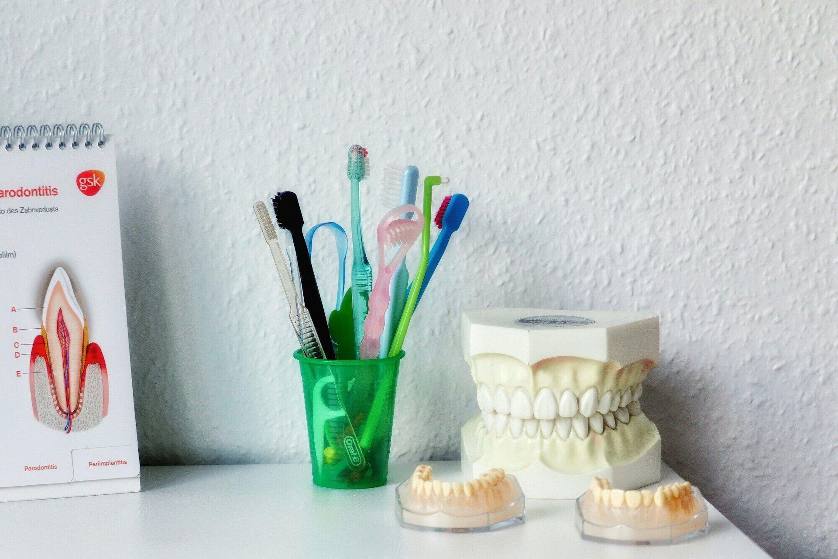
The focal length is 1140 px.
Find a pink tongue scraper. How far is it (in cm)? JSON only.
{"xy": [386, 270], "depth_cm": 69.1}
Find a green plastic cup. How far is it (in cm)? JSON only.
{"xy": [349, 418], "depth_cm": 69.1}
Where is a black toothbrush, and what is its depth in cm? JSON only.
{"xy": [303, 266], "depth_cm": 68.8}
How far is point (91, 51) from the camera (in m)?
0.75
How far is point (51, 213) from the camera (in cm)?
70.2
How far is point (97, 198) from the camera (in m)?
0.70
